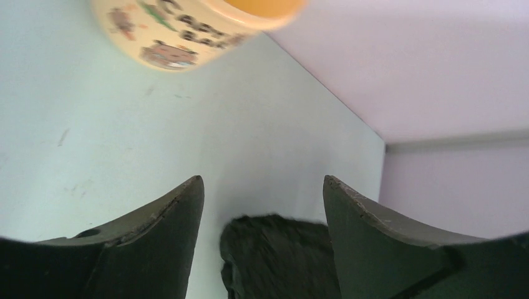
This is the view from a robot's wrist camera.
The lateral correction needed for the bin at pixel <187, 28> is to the left.
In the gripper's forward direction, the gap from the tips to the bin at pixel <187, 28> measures 8.5 inches.
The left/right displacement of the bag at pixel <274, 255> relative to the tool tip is 0.6 inches right.
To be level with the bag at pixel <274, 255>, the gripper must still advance 2.1 inches.
